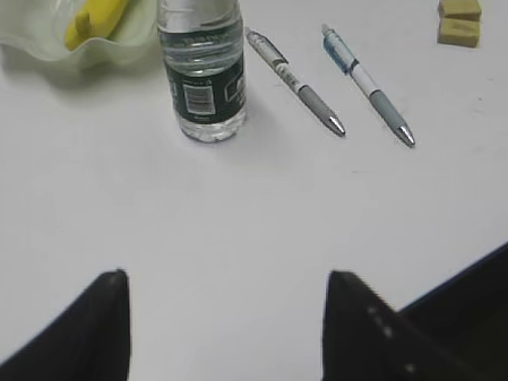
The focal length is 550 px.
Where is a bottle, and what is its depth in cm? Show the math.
Position in the image: (198, 13)
Endpoints: (160, 35), (240, 19)
Apparent size = sqrt((240 - 160)^2 + (35 - 19)^2) = 82 px
Real size ≈ 5.4 cm
Depth = focal length * real size / apparent size = 550 * 5.4 / 82 = 36.2 cm
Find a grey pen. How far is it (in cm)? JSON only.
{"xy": [334, 45], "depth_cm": 48.6}
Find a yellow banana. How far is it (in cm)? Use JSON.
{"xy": [97, 18], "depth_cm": 48.6}
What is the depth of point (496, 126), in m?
0.431
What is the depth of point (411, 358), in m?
0.083
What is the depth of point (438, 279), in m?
0.362
